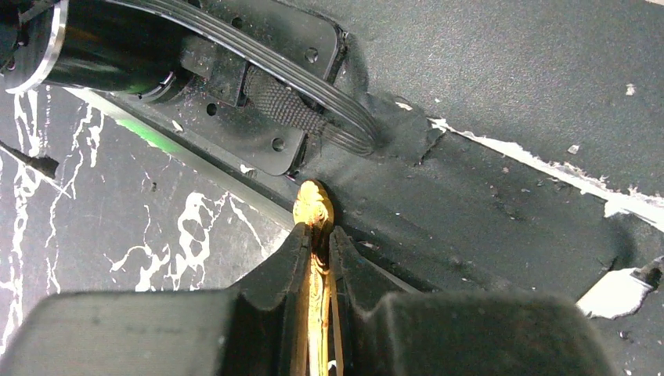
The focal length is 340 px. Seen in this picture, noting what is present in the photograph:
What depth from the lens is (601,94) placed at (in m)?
0.107

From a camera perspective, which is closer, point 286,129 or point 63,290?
point 286,129

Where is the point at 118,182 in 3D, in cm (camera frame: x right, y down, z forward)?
(-12.7, -0.6, 20.6)

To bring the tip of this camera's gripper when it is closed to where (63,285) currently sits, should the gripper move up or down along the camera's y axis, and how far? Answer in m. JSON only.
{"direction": "down", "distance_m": 0.053}

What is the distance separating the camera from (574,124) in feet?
0.363

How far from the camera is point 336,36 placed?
0.438ft

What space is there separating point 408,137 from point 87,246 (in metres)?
0.226

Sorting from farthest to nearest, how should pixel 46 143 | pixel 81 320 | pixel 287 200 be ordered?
pixel 46 143 > pixel 287 200 > pixel 81 320

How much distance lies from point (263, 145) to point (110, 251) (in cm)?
14.3

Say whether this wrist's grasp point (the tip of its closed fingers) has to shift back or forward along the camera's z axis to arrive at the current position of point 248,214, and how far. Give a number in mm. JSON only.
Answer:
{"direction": "forward", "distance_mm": 22}

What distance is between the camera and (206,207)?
0.181 metres

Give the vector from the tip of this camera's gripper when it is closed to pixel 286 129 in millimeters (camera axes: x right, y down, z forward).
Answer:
(-15, -45, 1)

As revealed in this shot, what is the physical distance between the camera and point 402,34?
12.8 centimetres

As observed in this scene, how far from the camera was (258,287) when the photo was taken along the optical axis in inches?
3.15

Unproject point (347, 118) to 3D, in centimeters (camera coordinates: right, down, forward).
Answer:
(0.8, -2.6, 12.0)

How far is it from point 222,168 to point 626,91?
0.167m

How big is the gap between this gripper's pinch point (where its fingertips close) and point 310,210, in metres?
0.010

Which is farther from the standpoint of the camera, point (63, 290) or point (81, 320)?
point (63, 290)

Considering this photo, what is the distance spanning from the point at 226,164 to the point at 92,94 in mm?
105

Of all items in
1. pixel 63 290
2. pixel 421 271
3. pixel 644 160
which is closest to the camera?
pixel 644 160

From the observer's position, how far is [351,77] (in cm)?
13.9

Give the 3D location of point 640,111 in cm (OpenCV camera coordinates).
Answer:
(9.8, -2.5, 10.3)

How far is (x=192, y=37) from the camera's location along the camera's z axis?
0.153m

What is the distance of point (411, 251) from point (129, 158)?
0.168 metres

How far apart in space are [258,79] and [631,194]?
14.1 cm

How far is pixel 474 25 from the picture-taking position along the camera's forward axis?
118 millimetres

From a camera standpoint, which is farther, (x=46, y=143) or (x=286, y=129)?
(x=46, y=143)
